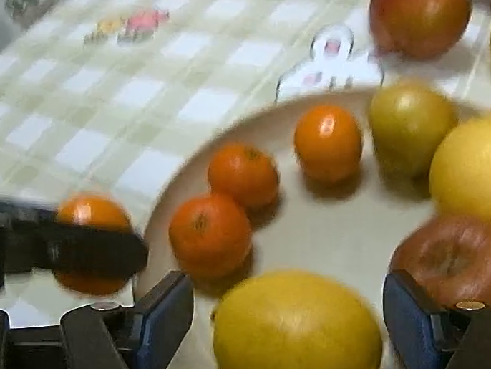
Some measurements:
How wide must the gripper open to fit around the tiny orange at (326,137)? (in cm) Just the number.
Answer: 3.4
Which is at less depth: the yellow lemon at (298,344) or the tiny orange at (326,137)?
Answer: yellow lemon
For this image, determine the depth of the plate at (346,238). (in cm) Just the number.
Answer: 25.5
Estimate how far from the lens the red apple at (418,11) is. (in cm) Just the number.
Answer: 31.8
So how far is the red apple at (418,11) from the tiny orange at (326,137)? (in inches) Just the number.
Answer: 4.5
